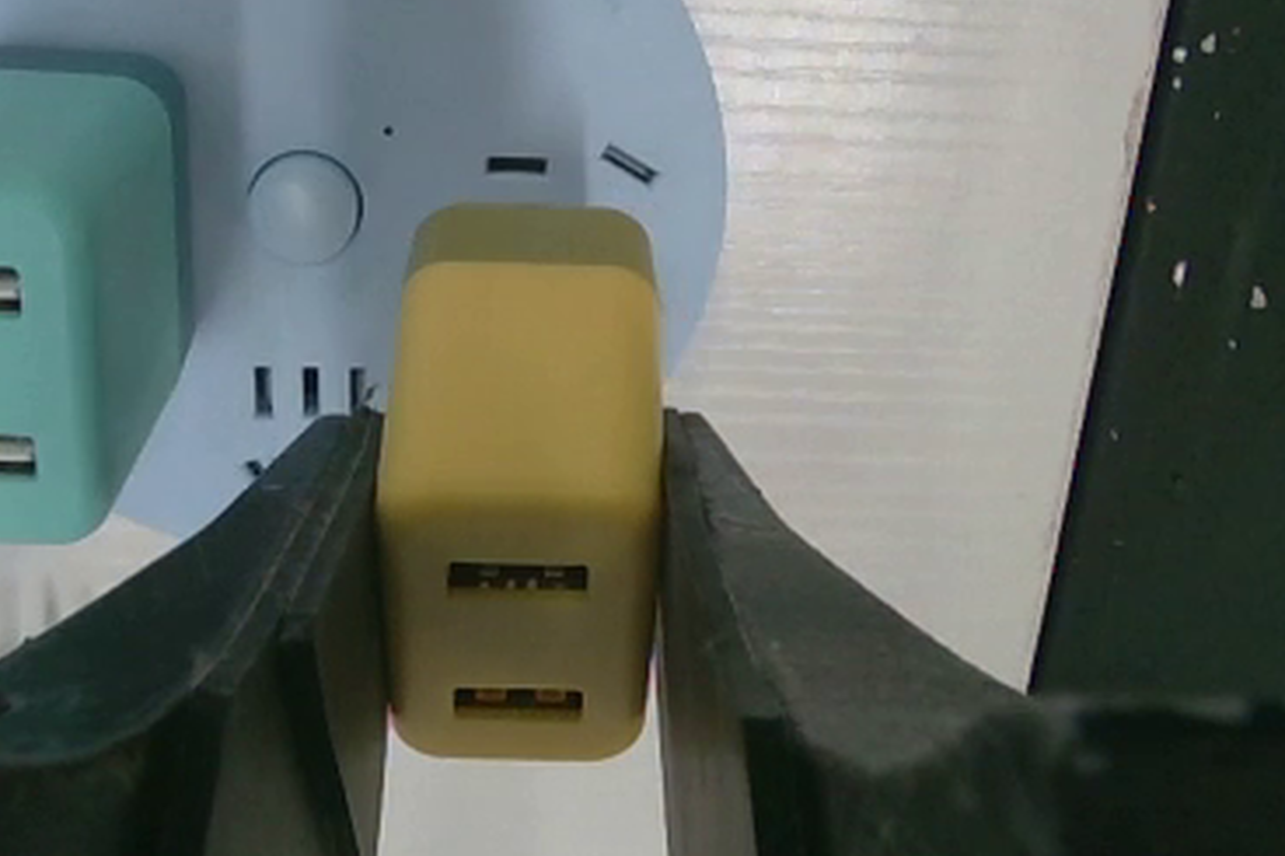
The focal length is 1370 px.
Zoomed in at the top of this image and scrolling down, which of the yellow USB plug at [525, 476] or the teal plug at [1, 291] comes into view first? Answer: The teal plug.
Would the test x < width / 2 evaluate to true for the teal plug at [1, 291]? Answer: Yes.
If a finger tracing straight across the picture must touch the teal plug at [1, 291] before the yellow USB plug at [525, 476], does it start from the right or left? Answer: Left.
